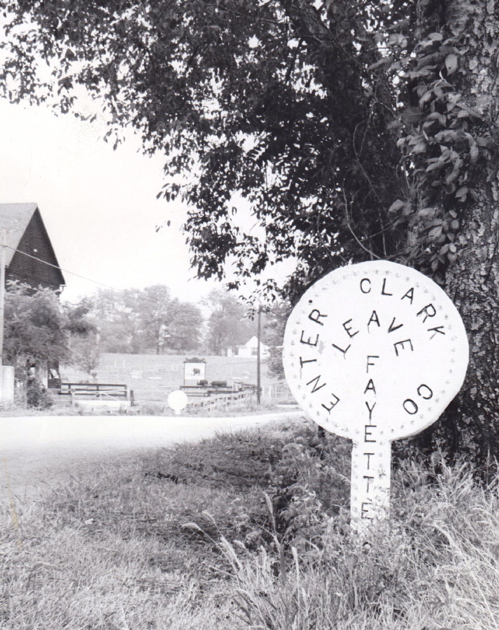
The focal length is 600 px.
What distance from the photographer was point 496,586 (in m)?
2.15

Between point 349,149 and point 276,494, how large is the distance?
4.25 metres

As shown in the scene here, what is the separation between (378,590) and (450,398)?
99 cm

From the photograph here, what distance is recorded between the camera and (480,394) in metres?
3.57

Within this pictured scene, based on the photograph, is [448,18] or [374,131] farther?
[374,131]

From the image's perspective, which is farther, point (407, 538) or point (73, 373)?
point (73, 373)

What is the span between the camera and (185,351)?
1027 centimetres

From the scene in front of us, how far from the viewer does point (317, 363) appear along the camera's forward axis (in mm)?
3043

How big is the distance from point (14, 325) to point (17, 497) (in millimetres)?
7867

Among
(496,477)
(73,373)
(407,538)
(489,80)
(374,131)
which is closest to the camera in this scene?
(407,538)

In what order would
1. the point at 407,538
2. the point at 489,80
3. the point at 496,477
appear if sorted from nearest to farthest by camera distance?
the point at 407,538 < the point at 496,477 < the point at 489,80

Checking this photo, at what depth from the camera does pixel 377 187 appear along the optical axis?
675 cm

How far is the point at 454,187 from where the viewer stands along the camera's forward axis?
370 cm

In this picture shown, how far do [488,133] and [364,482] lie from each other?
7.47 feet

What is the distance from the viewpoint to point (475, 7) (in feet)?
12.1

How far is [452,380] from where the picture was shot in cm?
285

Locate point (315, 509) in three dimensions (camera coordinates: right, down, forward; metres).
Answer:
(0.35, 1.05, 3.21)

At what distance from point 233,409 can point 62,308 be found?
850cm

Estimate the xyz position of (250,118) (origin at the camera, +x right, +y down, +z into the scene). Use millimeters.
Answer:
(12, -2403, 7266)

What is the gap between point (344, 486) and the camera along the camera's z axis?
4.00 metres

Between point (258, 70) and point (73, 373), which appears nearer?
point (258, 70)

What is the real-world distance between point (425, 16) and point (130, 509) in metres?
4.14

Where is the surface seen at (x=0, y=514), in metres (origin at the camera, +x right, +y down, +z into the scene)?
(-1.87, 1.50, 4.47)
